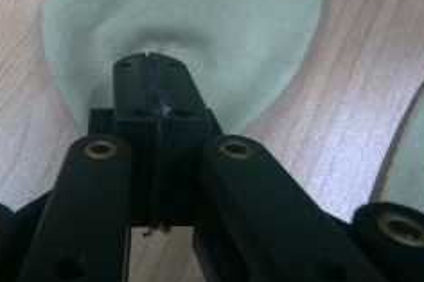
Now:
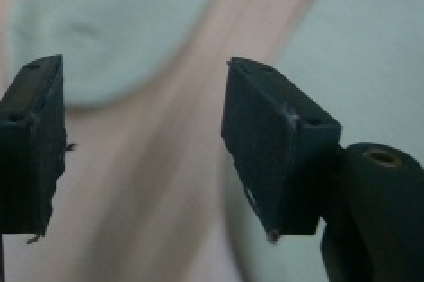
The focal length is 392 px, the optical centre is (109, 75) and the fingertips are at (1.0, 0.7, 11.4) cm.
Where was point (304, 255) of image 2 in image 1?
out of view
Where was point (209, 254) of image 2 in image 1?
out of view
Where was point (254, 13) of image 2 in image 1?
[388, 23]
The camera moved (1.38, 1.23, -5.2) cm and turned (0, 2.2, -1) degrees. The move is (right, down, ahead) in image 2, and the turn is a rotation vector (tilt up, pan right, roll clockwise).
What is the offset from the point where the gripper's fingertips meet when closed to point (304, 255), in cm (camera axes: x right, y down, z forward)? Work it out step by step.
In image 1: out of view, so can't triangulate
Depth by eye: about 13.6 cm
Right of the camera = (x - centre x) * depth / focal length = (304 - 109) * 13.6 / 392 = 6.8 cm
Down from the camera = (y - centre y) * depth / focal length = (255 - 75) * 13.6 / 392 = 6.2 cm
From the fingertips = (right, down, depth) - fingertips = (6.8, 6.2, 13.6) - (1.0, 0.7, 11.4) = (5.8, 5.5, 2.2) cm
Between the fingers? no
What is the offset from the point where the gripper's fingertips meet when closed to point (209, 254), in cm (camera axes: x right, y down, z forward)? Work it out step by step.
In image 1: out of view, so can't triangulate
Depth by eye: about 13.9 cm
Right of the camera = (x - centre x) * depth / focal length = (209 - 109) * 13.9 / 392 = 3.5 cm
Down from the camera = (y - centre y) * depth / focal length = (254 - 75) * 13.9 / 392 = 6.3 cm
From the fingertips = (right, down, depth) - fingertips = (3.5, 6.3, 13.9) - (1.0, 0.7, 11.4) = (2.5, 5.6, 2.5) cm
Between the fingers? no
